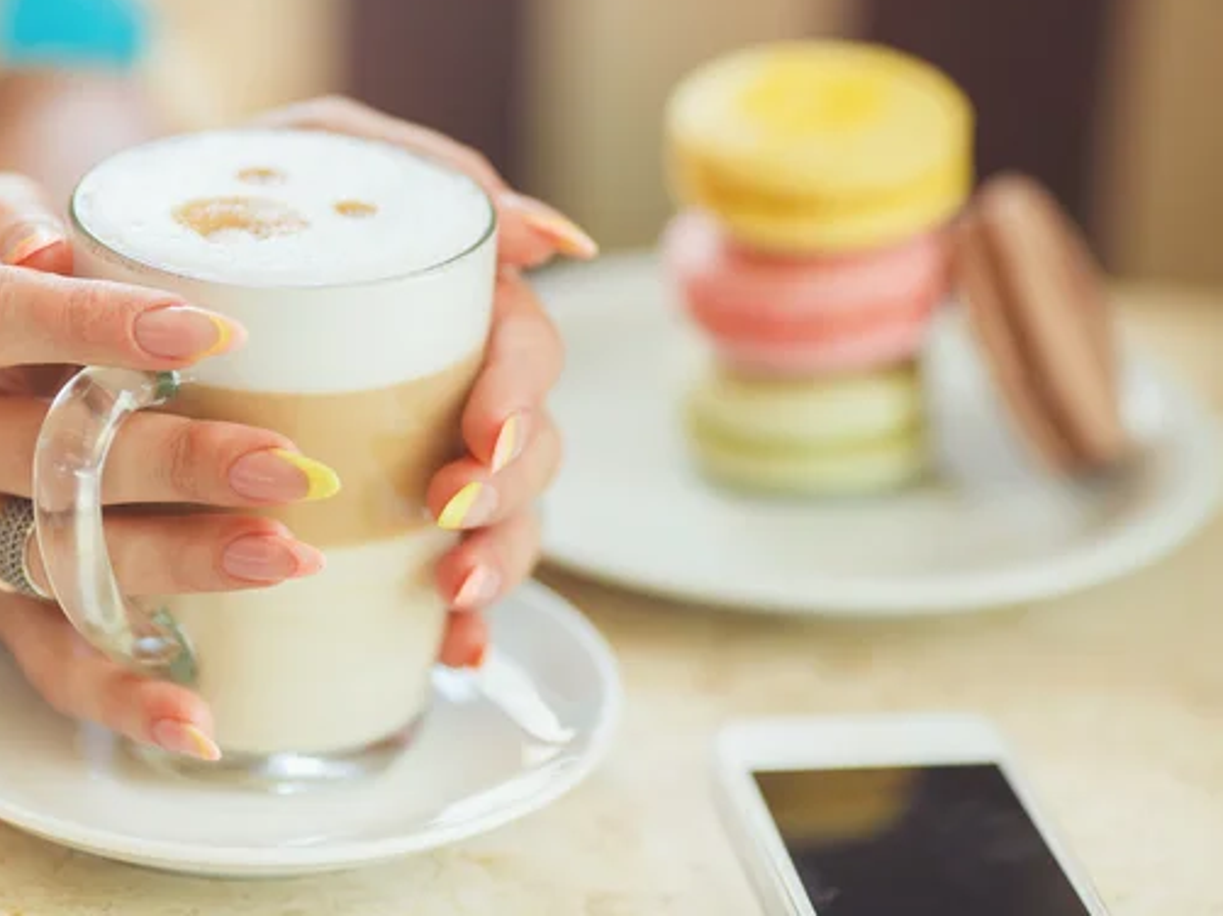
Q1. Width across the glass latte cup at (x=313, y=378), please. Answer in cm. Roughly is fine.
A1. Best guess: 7 cm.

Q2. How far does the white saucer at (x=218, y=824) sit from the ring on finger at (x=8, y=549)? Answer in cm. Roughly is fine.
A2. That's roughly 6 cm.

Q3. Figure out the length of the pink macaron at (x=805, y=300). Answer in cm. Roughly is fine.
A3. 6 cm, roughly.

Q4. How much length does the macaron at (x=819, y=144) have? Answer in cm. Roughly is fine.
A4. Estimated 7 cm.

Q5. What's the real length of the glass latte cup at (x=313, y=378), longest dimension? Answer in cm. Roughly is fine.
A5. 12 cm or so.

